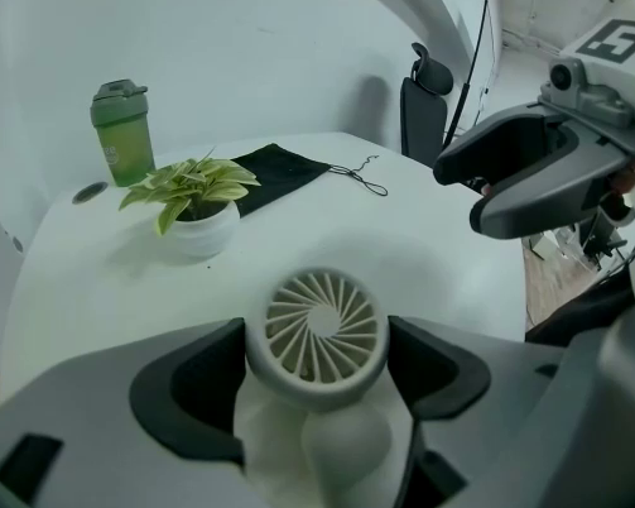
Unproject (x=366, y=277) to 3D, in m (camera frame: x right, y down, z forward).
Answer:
(0.042, 0.021, 0.163)

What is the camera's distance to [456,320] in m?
0.140

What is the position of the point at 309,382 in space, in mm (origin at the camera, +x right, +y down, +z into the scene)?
(-3, 61, 84)

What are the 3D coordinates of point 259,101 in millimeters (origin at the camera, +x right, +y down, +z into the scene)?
(-161, -410, 408)

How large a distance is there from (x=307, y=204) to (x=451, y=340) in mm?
201

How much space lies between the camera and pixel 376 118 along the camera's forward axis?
0.772m

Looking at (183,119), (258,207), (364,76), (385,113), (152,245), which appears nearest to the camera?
(152,245)

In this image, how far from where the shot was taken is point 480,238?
23.2 cm

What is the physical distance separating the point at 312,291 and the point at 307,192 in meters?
0.179

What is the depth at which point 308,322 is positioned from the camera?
0.327 ft

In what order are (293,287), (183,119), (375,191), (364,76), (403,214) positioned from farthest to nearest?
(364,76) → (183,119) → (375,191) → (403,214) → (293,287)

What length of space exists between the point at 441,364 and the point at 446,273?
141mm

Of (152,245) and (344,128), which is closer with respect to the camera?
(152,245)

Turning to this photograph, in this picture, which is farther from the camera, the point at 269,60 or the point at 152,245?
the point at 269,60

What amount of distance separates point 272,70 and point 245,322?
594 millimetres

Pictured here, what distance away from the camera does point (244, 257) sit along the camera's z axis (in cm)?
16.1

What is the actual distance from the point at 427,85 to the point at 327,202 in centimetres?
75.6

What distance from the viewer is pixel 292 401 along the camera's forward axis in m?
0.083

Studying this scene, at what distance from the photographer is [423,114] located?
55.6 cm

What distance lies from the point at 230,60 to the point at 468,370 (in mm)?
602

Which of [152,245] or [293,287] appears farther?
[152,245]

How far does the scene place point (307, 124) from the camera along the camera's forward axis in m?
0.562

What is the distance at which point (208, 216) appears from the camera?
0.126 metres
